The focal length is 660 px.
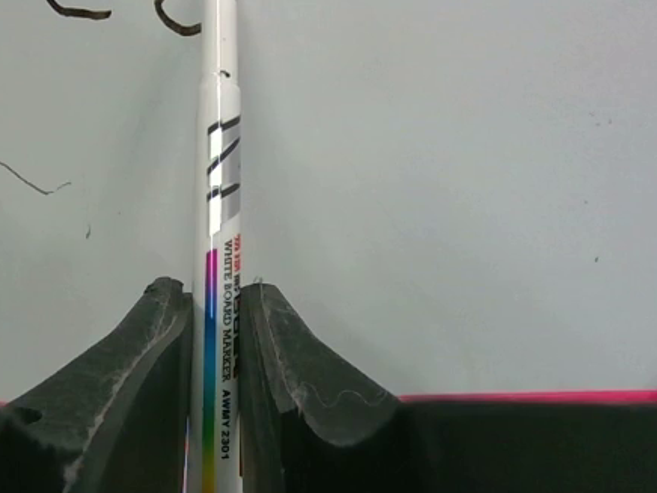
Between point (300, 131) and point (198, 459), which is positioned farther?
point (300, 131)

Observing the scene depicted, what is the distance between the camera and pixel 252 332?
109 mm

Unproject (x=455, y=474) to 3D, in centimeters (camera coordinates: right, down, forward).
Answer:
(0.6, 1.1, 3.2)

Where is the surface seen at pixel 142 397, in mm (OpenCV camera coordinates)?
(-22, 18, 77)

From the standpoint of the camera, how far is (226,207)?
13.9cm

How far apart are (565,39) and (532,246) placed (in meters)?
0.061

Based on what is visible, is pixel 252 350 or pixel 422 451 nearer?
pixel 422 451

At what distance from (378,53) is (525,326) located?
10.4cm

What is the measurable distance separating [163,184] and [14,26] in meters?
0.055

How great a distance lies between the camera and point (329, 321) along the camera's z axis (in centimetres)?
20.6

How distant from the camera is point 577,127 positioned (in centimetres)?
18.9

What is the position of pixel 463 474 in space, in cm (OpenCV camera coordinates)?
(0.6, 1.1, 3.2)

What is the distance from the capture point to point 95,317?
0.189 meters

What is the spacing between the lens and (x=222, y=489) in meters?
0.115

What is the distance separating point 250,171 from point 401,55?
0.161 feet

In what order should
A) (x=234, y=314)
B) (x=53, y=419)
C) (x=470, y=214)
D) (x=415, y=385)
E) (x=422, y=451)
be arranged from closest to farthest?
(x=422, y=451), (x=53, y=419), (x=234, y=314), (x=470, y=214), (x=415, y=385)

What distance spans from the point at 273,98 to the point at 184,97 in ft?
0.075

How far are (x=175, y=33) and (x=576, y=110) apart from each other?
109mm

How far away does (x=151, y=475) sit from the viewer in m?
0.070

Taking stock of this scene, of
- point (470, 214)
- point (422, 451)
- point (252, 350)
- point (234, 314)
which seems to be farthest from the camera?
point (470, 214)

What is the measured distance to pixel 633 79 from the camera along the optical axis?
185 mm

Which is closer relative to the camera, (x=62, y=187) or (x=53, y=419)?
(x=53, y=419)

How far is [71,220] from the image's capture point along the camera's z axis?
6.81 inches
